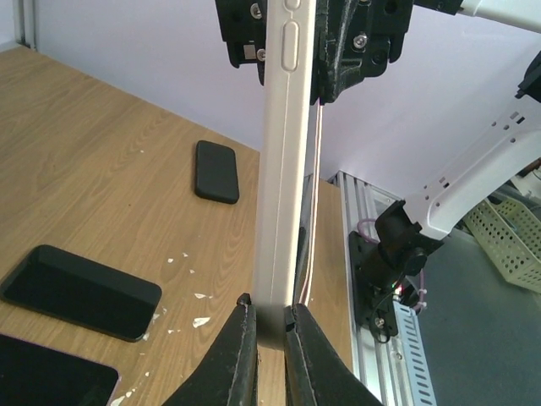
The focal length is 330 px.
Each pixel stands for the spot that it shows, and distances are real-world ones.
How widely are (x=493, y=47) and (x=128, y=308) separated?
733mm

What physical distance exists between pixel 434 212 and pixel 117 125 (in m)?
0.526

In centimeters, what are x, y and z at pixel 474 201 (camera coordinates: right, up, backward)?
(25.9, 0.6, -41.5)

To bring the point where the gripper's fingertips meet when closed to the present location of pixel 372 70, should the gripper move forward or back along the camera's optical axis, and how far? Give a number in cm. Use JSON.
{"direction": "forward", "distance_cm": 8.3}

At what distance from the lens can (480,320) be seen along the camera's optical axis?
611 mm

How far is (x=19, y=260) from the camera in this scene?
35.3cm

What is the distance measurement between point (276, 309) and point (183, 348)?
314 millimetres

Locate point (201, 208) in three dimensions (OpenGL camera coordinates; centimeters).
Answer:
(-10.6, -0.3, -52.3)

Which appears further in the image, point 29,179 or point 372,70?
point 29,179

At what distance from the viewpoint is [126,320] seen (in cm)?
34.9

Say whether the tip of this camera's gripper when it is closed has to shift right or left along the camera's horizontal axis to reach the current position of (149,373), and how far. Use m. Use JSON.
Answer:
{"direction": "left", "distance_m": 0.121}

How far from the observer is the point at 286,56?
0.081 meters

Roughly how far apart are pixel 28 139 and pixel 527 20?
1.957 feet

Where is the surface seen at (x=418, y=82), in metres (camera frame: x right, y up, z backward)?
(0.295, 0.246, -0.653)

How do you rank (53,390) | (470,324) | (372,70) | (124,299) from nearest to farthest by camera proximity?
1. (372,70)
2. (53,390)
3. (124,299)
4. (470,324)

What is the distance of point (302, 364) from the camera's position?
0.062m

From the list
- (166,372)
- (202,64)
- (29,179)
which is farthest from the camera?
(202,64)

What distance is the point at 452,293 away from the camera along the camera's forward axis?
0.637 meters

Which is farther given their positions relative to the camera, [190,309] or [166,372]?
[190,309]

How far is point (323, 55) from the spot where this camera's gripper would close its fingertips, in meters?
0.090

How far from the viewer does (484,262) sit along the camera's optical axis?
0.779m

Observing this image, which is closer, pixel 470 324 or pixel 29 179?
pixel 29 179

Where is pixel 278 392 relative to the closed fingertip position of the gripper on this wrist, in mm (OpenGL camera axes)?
(10, -174, -273)

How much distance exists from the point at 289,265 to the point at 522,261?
0.844 metres

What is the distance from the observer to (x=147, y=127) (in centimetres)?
61.4

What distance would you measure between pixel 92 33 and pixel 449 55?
0.700 m

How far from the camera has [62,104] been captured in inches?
22.02
